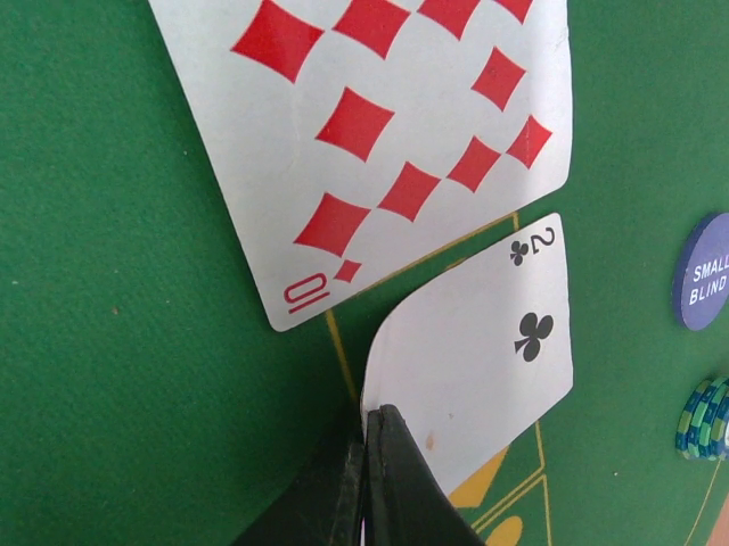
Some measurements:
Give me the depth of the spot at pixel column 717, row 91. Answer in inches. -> 5.9 in
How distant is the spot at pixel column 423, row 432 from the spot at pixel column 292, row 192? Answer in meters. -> 0.066 m
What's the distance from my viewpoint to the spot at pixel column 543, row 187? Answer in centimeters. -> 11.1 cm
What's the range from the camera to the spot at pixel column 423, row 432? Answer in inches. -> 4.2 in
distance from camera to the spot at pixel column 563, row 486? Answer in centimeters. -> 15.3 cm
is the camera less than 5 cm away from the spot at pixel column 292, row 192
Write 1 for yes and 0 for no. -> 0
